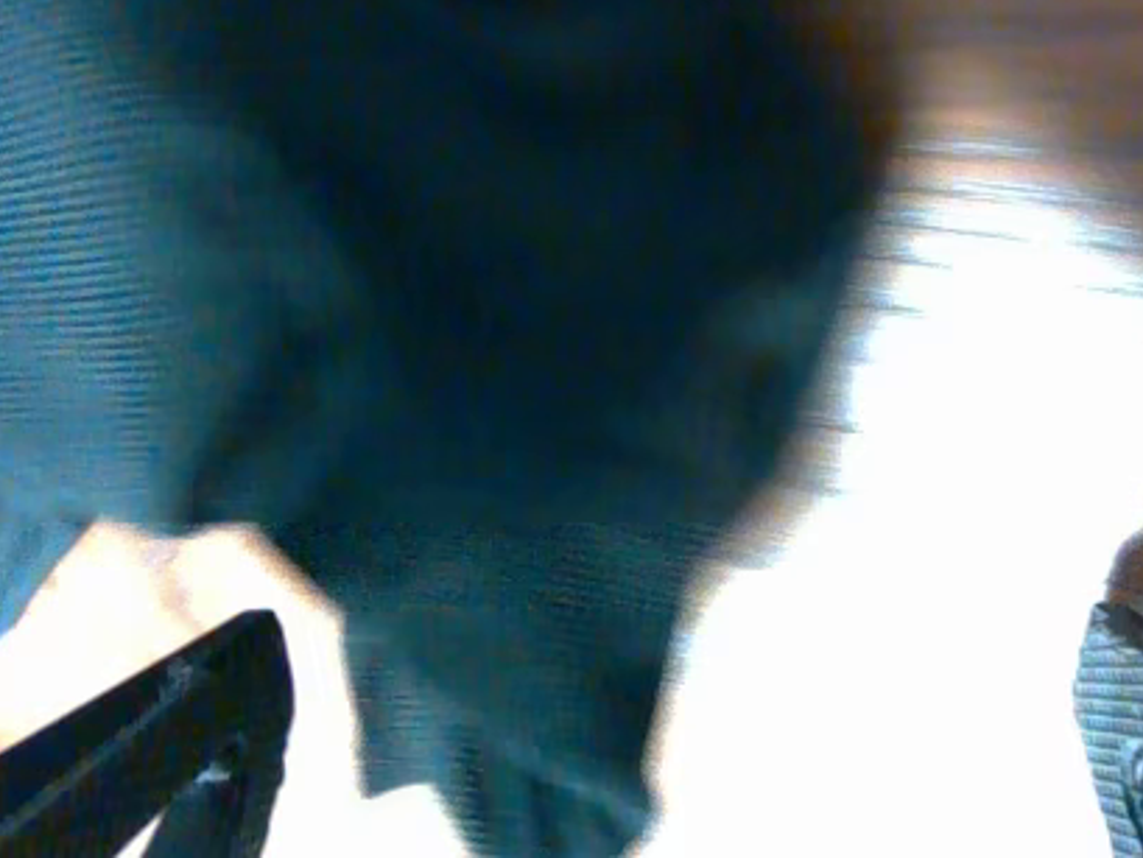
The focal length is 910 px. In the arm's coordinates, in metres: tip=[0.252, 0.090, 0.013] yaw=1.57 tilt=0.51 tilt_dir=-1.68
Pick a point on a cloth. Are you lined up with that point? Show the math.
Cloth: pixel (546, 635)
Going straight down, the gripper lands at: (674, 684)
Error right in the image ≈ -0.005 m
Error up in the image ≈ 0.014 m
Image right, in the arm's axes = (cos(yaw), sin(yaw)) = (cos(1.57), sin(1.57)) = (0.001, 1.000)
Image up, in the arm's axes = (-sin(yaw), cos(yaw)) = (-1.000, 0.001)
Move = error right × image right + error up × image up = -0.005 × (0.001, 1.000) + 0.014 × (-1.000, 0.001) = (-0.014, -0.005) m
Goal = tip + move = (0.252, 0.090) + (-0.014, -0.005) = (0.238, 0.085) m
Length of the move = √((-0.014)² + (-0.005)²) = 0.015 m
Lined up (within 0.02 m)? 0.015 < 0.02, so yes
